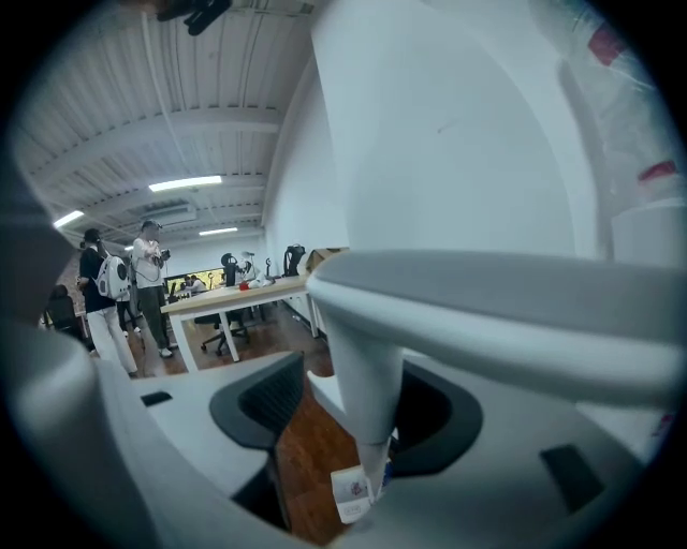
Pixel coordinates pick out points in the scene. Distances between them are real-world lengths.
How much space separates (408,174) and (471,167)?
132 mm

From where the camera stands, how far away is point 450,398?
0.039m

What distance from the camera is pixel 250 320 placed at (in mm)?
2645

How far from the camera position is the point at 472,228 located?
0.216m

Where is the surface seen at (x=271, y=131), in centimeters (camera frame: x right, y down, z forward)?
(-94.3, -189.5, 165.1)

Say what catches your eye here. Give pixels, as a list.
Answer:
- dustpan handle (363, 366)

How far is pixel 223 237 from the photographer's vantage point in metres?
3.987

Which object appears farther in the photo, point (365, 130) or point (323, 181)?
point (323, 181)

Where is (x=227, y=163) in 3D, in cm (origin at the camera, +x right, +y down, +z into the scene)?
(-217.2, -207.5, 233.9)

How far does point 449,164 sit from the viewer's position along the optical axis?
8.71 inches

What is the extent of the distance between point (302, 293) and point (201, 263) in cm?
480.4

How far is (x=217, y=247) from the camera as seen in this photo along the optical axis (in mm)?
3936

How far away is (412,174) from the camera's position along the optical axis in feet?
0.948

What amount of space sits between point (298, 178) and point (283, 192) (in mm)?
781

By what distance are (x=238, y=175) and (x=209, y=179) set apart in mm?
1192

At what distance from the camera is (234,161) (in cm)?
235.8

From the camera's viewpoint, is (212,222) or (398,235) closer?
(398,235)

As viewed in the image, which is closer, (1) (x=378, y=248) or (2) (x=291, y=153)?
(1) (x=378, y=248)
